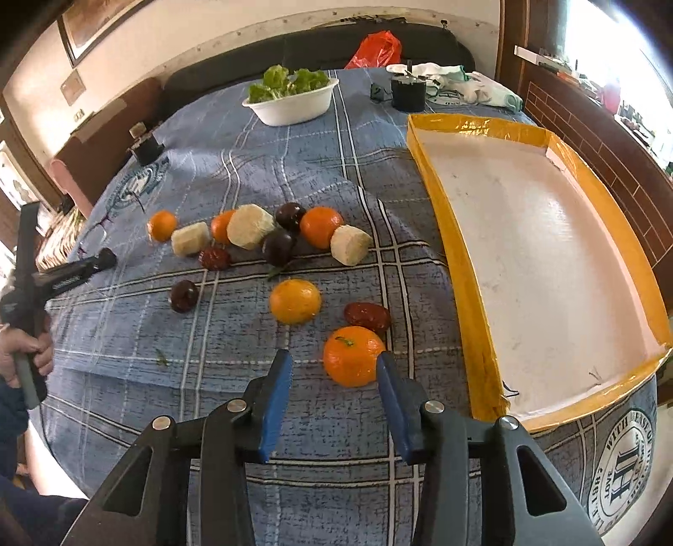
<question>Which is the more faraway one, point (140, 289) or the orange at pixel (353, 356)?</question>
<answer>point (140, 289)</answer>
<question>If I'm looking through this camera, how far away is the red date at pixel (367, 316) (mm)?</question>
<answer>167</answer>
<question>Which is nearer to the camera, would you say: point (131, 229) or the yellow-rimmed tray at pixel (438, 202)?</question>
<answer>yellow-rimmed tray at pixel (438, 202)</answer>
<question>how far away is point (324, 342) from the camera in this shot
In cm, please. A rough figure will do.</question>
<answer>17</answer>
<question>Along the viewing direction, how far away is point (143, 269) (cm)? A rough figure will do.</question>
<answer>24</answer>
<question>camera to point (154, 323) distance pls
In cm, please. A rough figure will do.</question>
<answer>20</answer>
